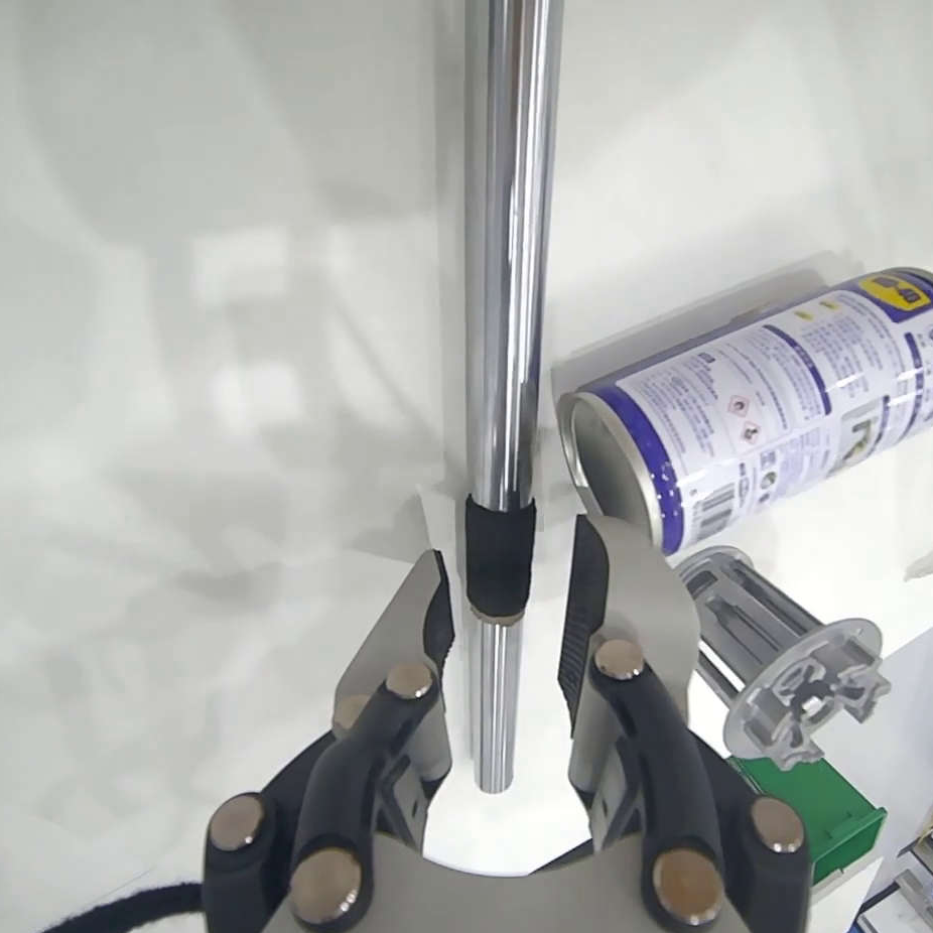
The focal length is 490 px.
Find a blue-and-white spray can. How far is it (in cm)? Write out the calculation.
Pixel: (776, 386)
Endpoints: (738, 322), (812, 485)
Apparent size = √((812 - 738)² + (485 - 322)²) = 179 px
True size ≈ 4.3 cm
Depth = focal length × true size / apparent size = 490 × 4.3 / 179 = 11.8 cm
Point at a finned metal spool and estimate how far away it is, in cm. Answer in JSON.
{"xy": [787, 655], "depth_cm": 13.6}
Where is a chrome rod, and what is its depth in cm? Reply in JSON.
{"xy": [504, 252], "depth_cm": 9.7}
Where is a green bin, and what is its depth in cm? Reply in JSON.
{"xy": [822, 812], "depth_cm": 118.7}
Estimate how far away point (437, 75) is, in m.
0.087
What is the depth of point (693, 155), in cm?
10.9
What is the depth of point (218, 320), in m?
0.096
